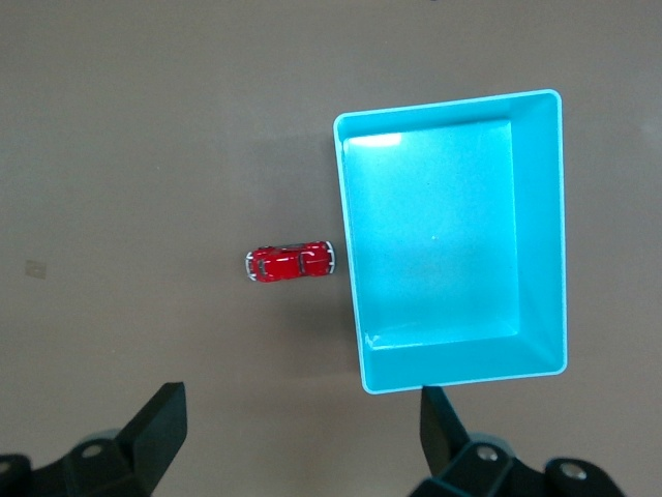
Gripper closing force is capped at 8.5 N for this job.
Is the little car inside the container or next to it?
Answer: Next to it
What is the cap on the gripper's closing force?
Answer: 8.5 N
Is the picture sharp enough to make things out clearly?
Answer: Yes, fairly sharp
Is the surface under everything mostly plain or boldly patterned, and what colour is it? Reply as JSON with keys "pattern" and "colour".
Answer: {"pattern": "mostly plain", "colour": "greyish brown"}
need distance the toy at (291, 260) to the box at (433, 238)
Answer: Around 0.193 metres
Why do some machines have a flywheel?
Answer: A flywheel stores rotational energy and helps keep the machine's speed steady.
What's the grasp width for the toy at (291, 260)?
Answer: Around 0.041 metres
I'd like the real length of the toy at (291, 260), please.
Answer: Around 0.116 metres
